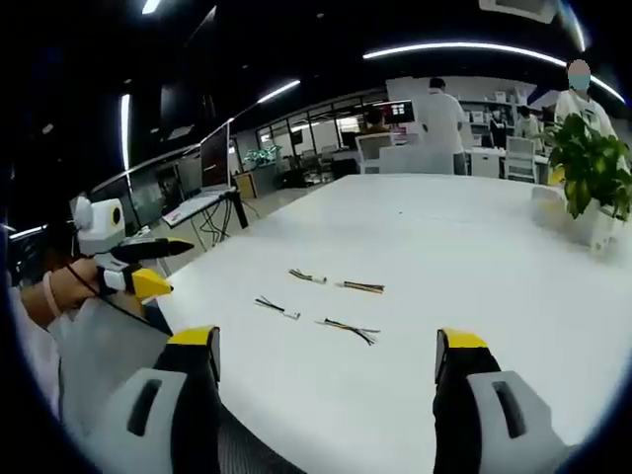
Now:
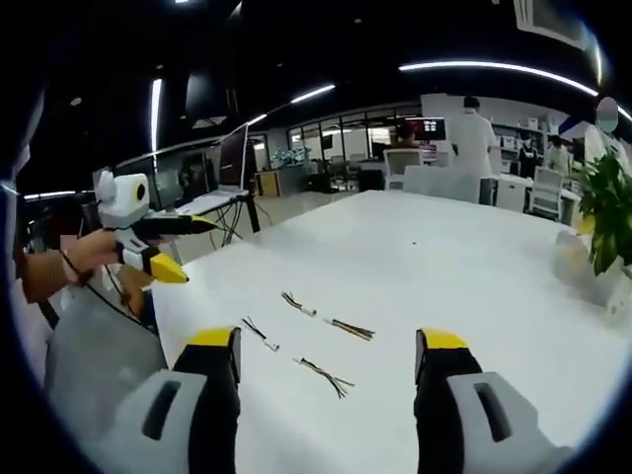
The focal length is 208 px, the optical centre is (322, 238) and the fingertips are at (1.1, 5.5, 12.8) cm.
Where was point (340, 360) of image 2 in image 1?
[360, 314]
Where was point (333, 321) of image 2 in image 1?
[345, 283]
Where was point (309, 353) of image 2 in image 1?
[329, 313]
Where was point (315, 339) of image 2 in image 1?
[331, 301]
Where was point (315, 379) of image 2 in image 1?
[341, 334]
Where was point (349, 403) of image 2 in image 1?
[379, 348]
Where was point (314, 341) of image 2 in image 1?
[331, 303]
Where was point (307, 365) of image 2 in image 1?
[331, 324]
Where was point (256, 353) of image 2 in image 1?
[277, 323]
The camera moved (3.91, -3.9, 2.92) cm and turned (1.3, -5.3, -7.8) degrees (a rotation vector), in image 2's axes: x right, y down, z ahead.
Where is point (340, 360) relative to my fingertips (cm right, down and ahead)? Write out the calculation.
Match in image 1: (360, 314)
Lens distortion: too large to triangulate
Depth: about 23.6 cm
Right of the camera: about 2.2 cm
Down from the camera: about 15.8 cm
Offset = (right, down, depth) - fingertips = (2.2, 15.8, 23.6) - (1.1, 5.5, 12.8) = (1.1, 10.3, 10.8) cm
If I closed now, would that point be between the fingertips? no
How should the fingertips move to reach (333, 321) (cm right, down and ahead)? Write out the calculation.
Match in image 1: (345, 283)
Lens distortion: too large to triangulate
Depth: about 30.4 cm
Right of the camera: about 1.7 cm
Down from the camera: about 12.8 cm
Offset = (right, down, depth) - fingertips = (1.7, 12.8, 30.4) - (1.1, 5.5, 12.8) = (0.6, 7.3, 17.6) cm
If I closed now, would that point be between the fingertips? no
